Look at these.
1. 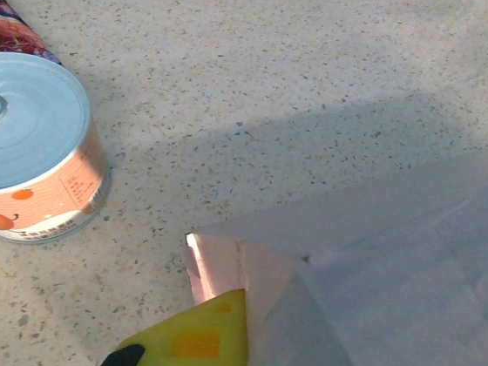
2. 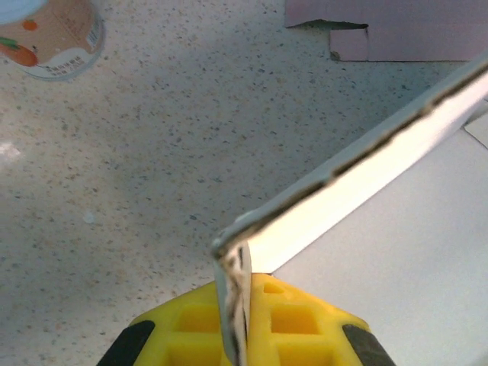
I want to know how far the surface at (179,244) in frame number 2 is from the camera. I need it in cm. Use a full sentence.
The camera depth at the surface at (179,244) in frame number 2 is 20.3 centimetres.

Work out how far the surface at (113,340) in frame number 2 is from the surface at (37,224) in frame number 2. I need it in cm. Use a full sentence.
Measured point to point, the surface at (113,340) in frame number 2 and the surface at (37,224) in frame number 2 are 9.5 centimetres apart.

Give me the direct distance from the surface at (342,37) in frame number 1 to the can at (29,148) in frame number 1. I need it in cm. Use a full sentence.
Going straight from the surface at (342,37) in frame number 1 to the can at (29,148) in frame number 1 covers 27.8 centimetres.

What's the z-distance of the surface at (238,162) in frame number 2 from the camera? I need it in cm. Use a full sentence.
As far as I can tell, the surface at (238,162) in frame number 2 is 21.6 centimetres from the camera.

